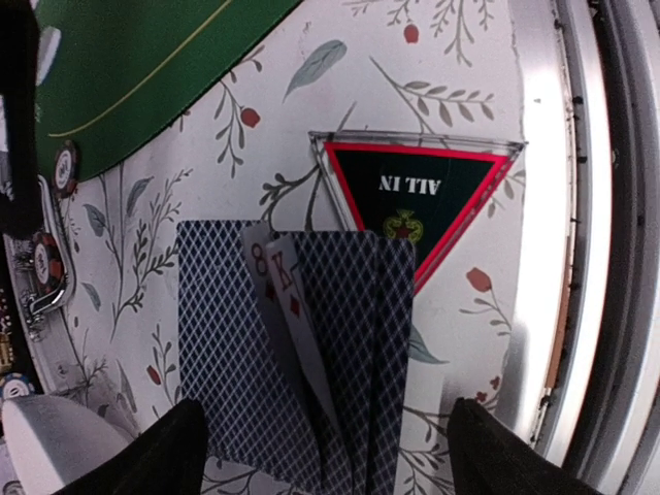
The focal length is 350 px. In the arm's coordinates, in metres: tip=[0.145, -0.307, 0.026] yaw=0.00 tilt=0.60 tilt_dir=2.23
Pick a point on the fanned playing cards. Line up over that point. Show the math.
Fanned playing cards: pixel (310, 351)
Spot straight below the gripper: (328, 420)
Gap right in the picture: about 0.000 m
Gap up in the picture: about 0.025 m
Picture right, in the arm's axes = (cos(yaw), sin(yaw)) = (cos(0.00), sin(0.00)) = (1.000, 0.000)
Picture up, in the arm's axes = (-sin(yaw), cos(yaw)) = (0.000, 1.000)
Move = gap right * picture right + gap up * picture up = 0.000 * (1.000, 0.000) + 0.025 * (0.000, 1.000) = (0.000, 0.025) m
Goal = tip + move = (0.145, -0.307) + (0.000, 0.025) = (0.145, -0.282) m
Distance to move = sqrt(0.000^2 + 0.025^2) = 0.025 m
Lined up already (within 0.02 m)? 0.025 >= 0.02, so no
